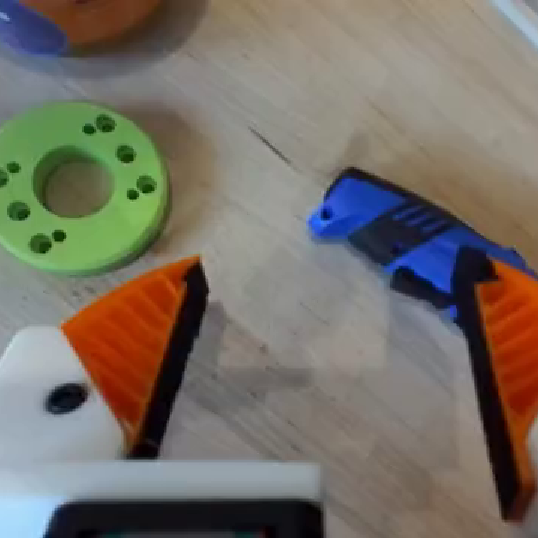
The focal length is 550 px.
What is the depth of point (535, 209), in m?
0.36
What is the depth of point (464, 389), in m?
0.32
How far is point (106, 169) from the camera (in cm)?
29.5
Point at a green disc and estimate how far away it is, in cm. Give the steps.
Pixel: (62, 133)
Edges: (38, 108), (105, 270)
Apparent size = sqrt((105 - 38)**2 + (270 - 108)**2) = 175 px
Physical size ~ 9.2 cm
Depth = focal length * physical size / apparent size = 550 * 9.2 / 175 = 28.9 cm
